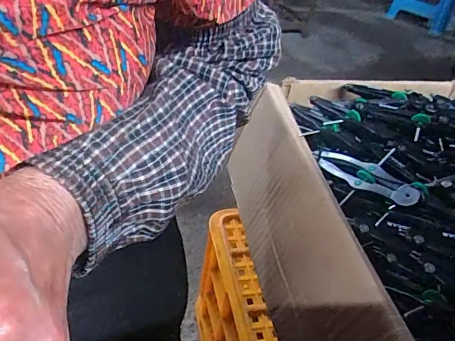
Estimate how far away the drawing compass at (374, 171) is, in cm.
34.0
